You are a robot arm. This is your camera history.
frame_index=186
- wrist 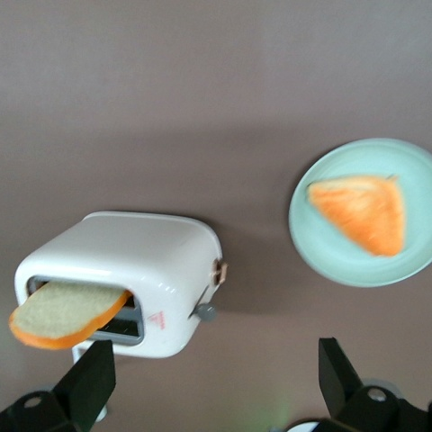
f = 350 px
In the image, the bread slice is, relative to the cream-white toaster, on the left.
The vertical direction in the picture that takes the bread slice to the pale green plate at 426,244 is up.
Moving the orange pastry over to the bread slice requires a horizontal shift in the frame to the left.
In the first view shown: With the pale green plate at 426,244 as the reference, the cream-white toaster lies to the left in the picture.
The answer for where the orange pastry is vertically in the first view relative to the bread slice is up.
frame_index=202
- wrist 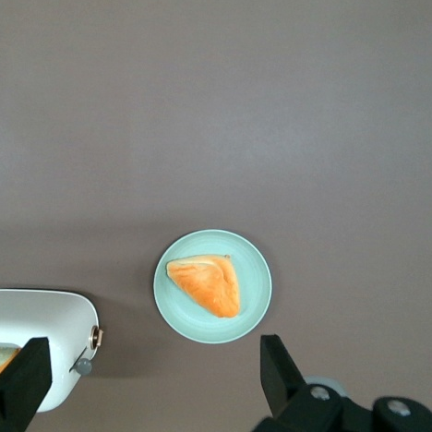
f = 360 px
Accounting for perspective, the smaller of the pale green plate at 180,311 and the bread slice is the bread slice.
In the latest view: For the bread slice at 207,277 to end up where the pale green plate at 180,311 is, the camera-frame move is 4.4 cm left, 6.9 cm down and 4.4 cm forward.
